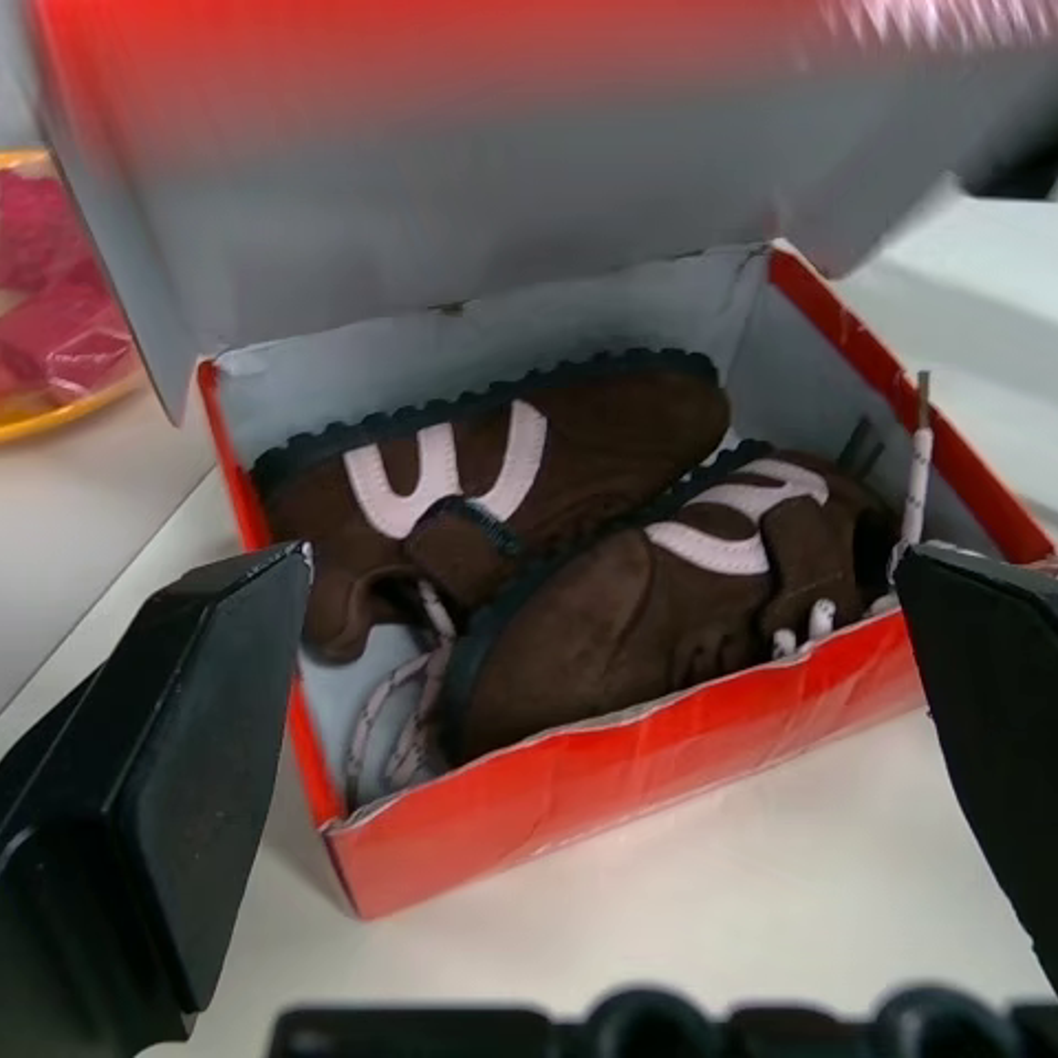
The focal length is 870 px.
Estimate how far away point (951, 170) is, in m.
0.226
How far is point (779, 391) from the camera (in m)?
0.316
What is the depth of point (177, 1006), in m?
0.070
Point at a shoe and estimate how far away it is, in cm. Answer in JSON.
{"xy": [765, 552], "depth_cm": 24.9}
